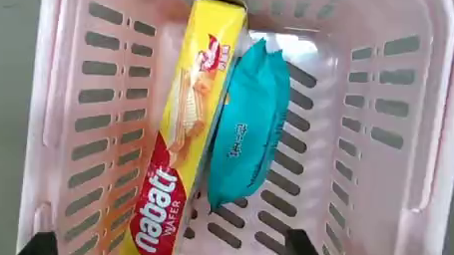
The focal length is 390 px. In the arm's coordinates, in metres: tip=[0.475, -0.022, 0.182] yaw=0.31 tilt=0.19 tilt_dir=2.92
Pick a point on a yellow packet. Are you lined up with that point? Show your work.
Yellow packet: at (178, 147)
Spot straight below the gripper: (214, 168)
Gap right in the image ≈ -0.016 m
Gap up in the image ≈ 0.022 m
Image right, in the arm's axes = (cos(yaw), sin(yaw)) = (cos(0.31), sin(0.31)) = (0.952, 0.305)
Image up, in the arm's axes = (-sin(yaw), cos(yaw)) = (-0.305, 0.952)
Move = gap right · image right + gap up · image up = -0.016 · (0.952, 0.305) + 0.022 · (-0.305, 0.952) = (-0.022, 0.016) m
Target = tip + move = (0.475, -0.022) + (-0.022, 0.016) = (0.453, -0.006) m
Length of the move = √((-0.022)² + 0.016²) = 0.027 m
Lined up (within 0.02 m)? 0.027 ≥ 0.02, so no
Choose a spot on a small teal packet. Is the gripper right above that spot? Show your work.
Small teal packet: at (246, 122)
Spot straight below the gripper: (214, 168)
Gap right in the image ≈ 0.024 m
Gap up in the image ≈ 0.034 m
Image right, in the arm's axes = (cos(yaw), sin(yaw)) = (cos(0.31), sin(0.31)) = (0.952, 0.305)
Image up, in the arm's axes = (-sin(yaw), cos(yaw)) = (-0.305, 0.952)
Move = gap right · image right + gap up · image up = 0.024 · (0.952, 0.305) + 0.034 · (-0.305, 0.952) = (0.012, 0.040) m
Target = tip + move = (0.475, -0.022) + (0.012, 0.040) = (0.487, 0.018) m
Length of the move = √(0.012² + 0.040²) = 0.042 m
Lined up (within 0.02 m)? 0.042 ≥ 0.02, so no
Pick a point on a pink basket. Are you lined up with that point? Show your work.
Pink basket: at (75, 87)
Spot straight below the gripper: (214, 168)
Gap right in the image ≈ -0.065 m
Gap up in the image ≈ 0.060 m
Image right, in the arm's axes = (cos(yaw), sin(yaw)) = (cos(0.31), sin(0.31)) = (0.952, 0.305)
Image up, in the arm's axes = (-sin(yaw), cos(yaw)) = (-0.305, 0.952)
Move = gap right · image right + gap up · image up = -0.065 · (0.952, 0.305) + 0.060 · (-0.305, 0.952) = (-0.080, 0.037) m
Target = tip + move = (0.475, -0.022) + (-0.080, 0.037) = (0.395, 0.015) m
Length of the move = √((-0.080)² + 0.037²) = 0.088 m
Lined up (within 0.02 m)? 0.088 ≥ 0.02, so no
